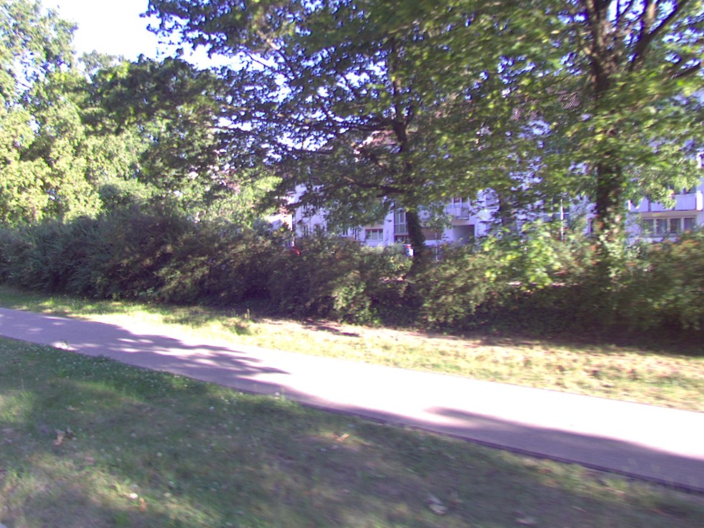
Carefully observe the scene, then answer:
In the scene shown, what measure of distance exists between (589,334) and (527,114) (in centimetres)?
684

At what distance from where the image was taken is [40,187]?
26840 millimetres

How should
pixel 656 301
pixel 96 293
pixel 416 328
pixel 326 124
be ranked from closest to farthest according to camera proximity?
pixel 656 301
pixel 416 328
pixel 326 124
pixel 96 293

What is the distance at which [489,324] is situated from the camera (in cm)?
823

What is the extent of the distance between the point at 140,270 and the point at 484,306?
29.2 feet

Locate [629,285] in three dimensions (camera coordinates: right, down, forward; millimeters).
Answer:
(3439, 260, 7528)

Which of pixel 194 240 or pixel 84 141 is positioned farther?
pixel 84 141

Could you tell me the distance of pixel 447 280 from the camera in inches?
370

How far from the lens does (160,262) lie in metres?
12.9

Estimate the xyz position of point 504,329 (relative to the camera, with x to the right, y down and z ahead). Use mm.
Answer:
(1992, 844, 7841)

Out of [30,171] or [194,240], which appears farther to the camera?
[30,171]

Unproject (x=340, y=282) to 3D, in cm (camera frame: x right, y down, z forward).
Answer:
(-20, 30, 936)

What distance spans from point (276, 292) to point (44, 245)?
9.24m

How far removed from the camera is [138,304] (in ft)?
37.9

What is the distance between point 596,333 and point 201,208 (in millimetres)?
8933

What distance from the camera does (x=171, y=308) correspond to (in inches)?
427

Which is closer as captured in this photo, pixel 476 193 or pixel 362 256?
pixel 362 256

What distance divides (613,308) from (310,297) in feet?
15.5

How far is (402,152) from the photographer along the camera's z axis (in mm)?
10682

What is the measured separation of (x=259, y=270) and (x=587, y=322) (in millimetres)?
6151

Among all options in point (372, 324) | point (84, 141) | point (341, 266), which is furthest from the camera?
point (84, 141)

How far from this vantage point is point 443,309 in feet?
29.5

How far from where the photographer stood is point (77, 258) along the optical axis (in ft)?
50.9
